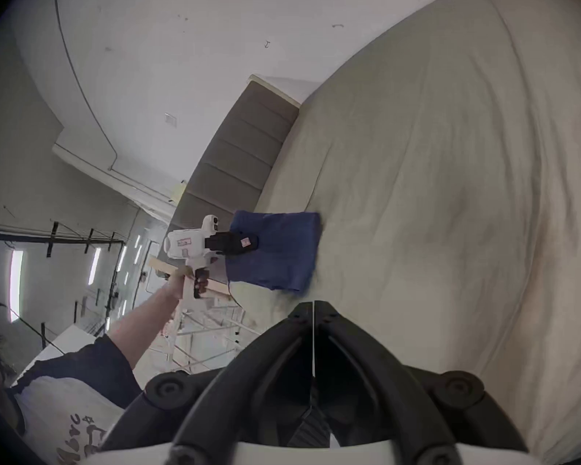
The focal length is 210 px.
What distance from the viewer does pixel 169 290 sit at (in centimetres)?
45.5

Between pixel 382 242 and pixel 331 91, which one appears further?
pixel 331 91

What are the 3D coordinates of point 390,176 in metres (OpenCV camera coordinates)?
(0.165, -0.091, 0.308)

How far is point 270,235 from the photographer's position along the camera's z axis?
19.06 inches

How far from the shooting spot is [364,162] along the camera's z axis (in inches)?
15.16

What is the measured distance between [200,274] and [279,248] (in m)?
0.218

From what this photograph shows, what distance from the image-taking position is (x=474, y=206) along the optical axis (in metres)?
0.171

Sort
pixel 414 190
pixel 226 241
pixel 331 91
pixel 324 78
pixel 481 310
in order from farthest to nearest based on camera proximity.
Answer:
pixel 324 78, pixel 331 91, pixel 226 241, pixel 414 190, pixel 481 310

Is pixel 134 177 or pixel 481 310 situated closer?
pixel 481 310

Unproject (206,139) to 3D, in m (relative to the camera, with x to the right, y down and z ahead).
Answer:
(-0.930, -0.983, 1.996)

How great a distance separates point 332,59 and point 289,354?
3.935ft

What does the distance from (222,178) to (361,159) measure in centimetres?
74.5

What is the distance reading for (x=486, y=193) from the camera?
159 millimetres

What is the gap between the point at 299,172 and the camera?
2.237 feet

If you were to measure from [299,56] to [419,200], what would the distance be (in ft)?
3.558

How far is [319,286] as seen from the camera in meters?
0.373

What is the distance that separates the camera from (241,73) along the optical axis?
1.057 metres

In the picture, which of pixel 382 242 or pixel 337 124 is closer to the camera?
pixel 382 242

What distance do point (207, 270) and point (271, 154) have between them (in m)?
0.774

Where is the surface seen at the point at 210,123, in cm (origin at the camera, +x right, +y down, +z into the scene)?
(-78.2, -100.7, 169.1)

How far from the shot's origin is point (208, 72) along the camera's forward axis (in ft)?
3.547

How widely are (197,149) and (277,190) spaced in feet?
6.590

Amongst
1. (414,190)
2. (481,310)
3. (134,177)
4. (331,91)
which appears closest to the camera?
(481,310)
